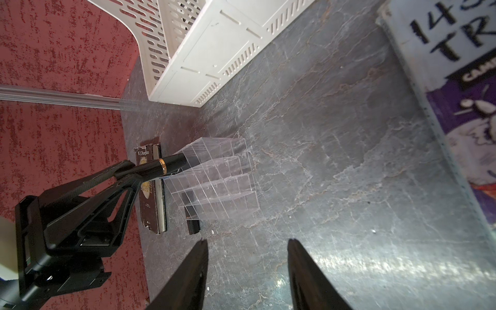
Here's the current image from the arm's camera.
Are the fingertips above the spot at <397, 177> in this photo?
No.

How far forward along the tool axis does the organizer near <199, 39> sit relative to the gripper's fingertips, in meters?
Roughly 0.145m.

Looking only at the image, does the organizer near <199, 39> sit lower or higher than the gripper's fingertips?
The organizer near <199, 39> is higher in the image.

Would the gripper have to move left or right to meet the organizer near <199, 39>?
I'm going with left.

